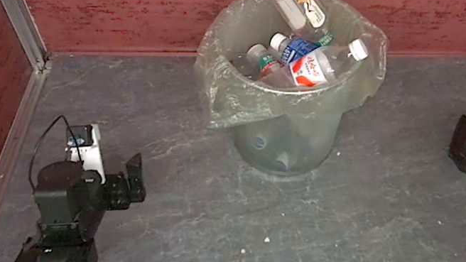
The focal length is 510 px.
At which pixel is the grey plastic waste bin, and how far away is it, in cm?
(285, 132), 91.6 cm
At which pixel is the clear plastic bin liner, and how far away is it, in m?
(231, 94), 0.820 m
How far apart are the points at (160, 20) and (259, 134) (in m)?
0.42
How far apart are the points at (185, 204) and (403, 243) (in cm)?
41.5
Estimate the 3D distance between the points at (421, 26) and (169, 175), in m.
0.67
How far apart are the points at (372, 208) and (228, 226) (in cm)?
27.9
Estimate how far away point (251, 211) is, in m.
0.99
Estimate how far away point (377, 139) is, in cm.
109.9
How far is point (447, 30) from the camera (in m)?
1.21
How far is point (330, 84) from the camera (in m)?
0.81
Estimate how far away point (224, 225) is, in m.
0.96
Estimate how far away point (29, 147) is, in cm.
108.8
